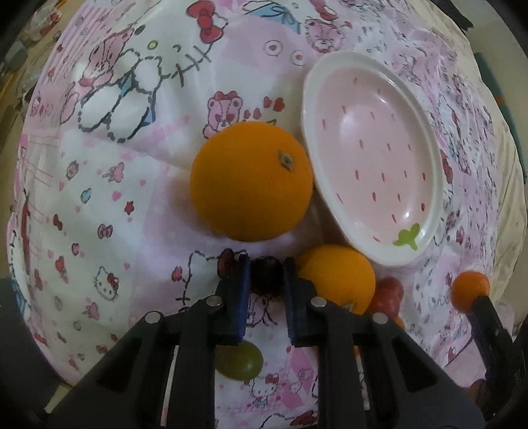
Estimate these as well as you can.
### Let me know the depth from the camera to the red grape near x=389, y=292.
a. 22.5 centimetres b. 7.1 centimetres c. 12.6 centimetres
c

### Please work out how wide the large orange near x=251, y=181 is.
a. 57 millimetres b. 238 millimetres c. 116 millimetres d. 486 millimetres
a

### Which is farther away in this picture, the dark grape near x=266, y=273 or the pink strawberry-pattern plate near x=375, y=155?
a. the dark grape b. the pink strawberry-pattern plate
b

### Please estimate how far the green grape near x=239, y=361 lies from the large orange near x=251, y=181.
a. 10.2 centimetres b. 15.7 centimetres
a

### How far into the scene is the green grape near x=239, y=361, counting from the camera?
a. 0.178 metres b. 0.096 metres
b

